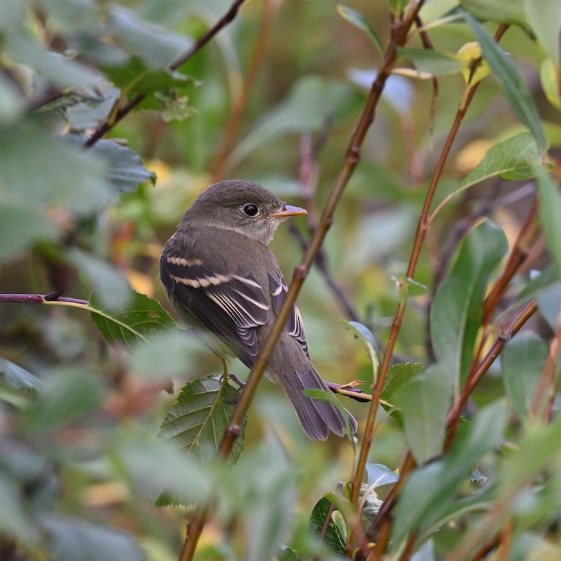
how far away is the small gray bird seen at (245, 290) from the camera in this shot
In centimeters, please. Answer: 57.4 centimeters or so.
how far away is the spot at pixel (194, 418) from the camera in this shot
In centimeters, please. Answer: 39.9 centimeters or so.
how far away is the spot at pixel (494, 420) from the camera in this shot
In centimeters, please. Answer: 31.0 centimeters or so.
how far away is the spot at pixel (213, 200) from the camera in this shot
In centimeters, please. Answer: 65.5 centimeters or so.
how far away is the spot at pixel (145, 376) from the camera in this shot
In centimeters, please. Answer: 28.1 centimeters or so.
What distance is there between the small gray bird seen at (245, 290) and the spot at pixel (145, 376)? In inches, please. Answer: That's roughly 11.6 inches.
